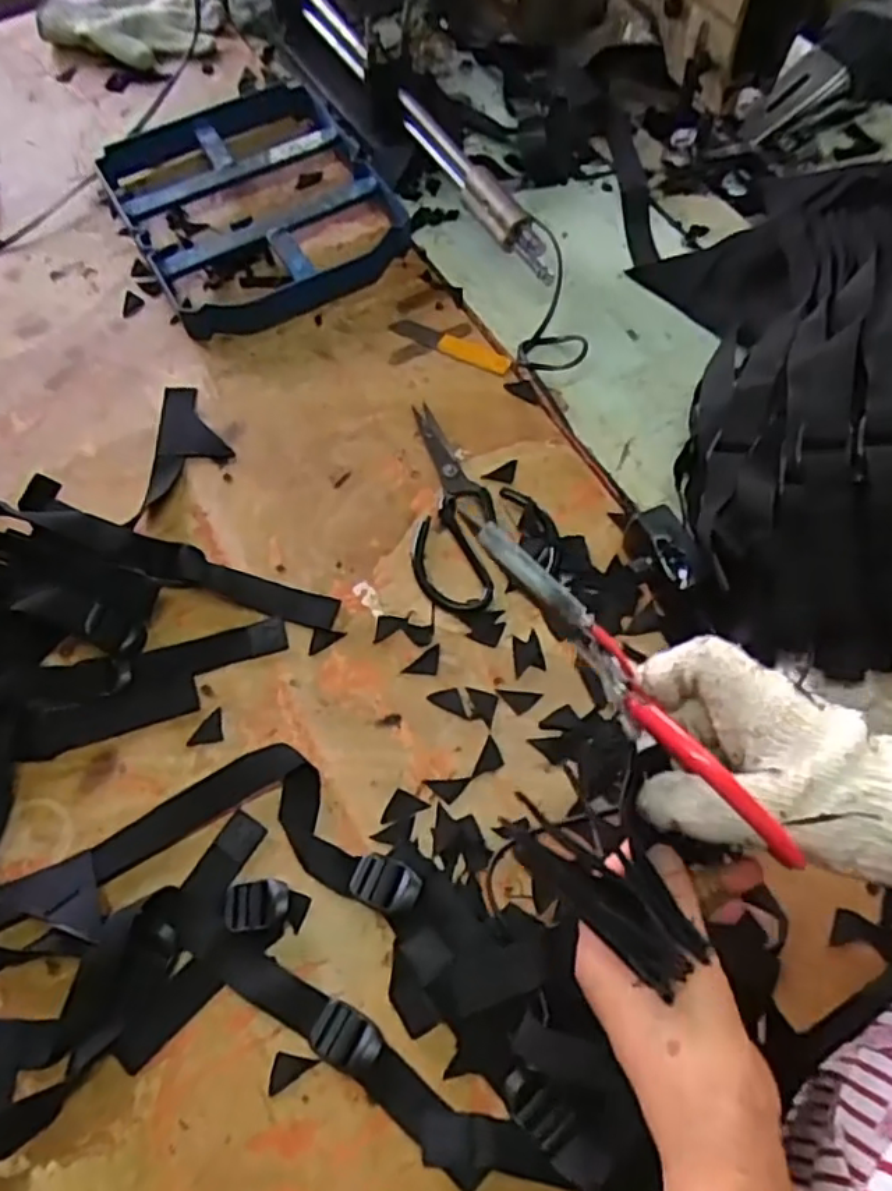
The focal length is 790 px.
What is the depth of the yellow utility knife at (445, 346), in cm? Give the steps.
Edge pixels: (393, 322), (513, 367)
True size across the view: about 11.1 cm
Size in pixels = sqrt((513 - 393)^2 + (367 - 322)^2) = 128 px
Distance from the camera = focal length * true size / size in pixels = 790 * 11.1 / 128 = 68.5 cm
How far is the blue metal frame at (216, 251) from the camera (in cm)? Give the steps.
Edge pixels: (142, 257), (368, 162)
True size across the view: about 22.6 cm
Size in pixels = sqrt((368 - 142)^2 + (257 - 162)^2) = 245 px
Distance from the camera = focal length * true size / size in pixels = 790 * 22.6 / 245 = 72.9 cm
